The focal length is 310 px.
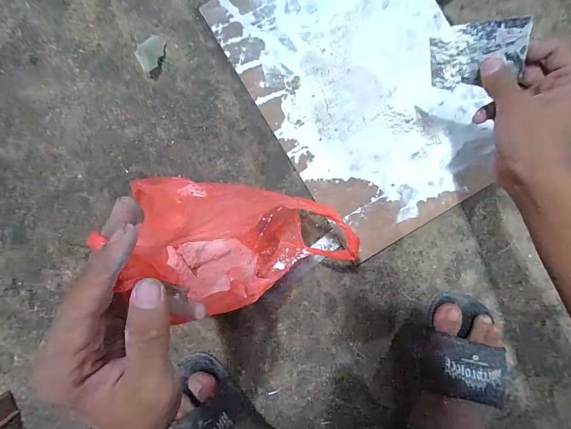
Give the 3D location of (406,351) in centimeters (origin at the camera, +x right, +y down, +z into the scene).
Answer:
(17.6, 19.8, 44.4)

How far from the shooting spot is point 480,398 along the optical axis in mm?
394

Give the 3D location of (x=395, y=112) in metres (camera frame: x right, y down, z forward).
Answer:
(0.151, -0.140, 0.418)

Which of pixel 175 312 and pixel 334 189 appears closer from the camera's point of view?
pixel 175 312

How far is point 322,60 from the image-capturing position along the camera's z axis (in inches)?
16.55

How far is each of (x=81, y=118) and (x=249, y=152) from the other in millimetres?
249

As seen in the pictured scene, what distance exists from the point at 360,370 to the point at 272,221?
0.26 m

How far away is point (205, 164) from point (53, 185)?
0.739 ft

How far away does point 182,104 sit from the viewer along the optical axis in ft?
1.43

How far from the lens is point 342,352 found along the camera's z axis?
1.479 ft

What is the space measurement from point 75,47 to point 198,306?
457mm

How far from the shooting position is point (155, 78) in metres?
0.44

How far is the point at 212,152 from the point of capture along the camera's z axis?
1.438ft

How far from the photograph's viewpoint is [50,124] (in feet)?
1.45

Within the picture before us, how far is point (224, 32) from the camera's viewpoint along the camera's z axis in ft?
1.37

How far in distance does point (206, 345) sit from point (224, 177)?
245mm

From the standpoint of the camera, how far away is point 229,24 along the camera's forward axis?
417mm

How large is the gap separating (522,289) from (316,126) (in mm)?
380

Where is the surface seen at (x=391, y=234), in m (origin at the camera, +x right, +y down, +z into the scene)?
(0.149, 0.029, 0.429)

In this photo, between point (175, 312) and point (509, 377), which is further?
point (509, 377)
